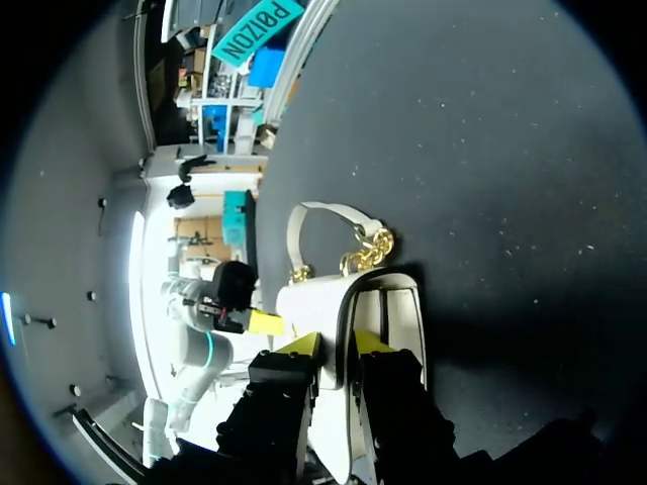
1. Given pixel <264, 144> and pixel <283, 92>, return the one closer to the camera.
pixel <283, 92>
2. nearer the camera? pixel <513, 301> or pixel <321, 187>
pixel <513, 301>
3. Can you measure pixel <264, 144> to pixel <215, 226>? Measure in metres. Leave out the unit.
1.565
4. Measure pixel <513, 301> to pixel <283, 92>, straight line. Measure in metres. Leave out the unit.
1.012
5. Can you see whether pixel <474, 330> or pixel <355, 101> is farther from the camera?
pixel <355, 101>
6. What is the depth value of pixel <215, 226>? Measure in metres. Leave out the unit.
3.039
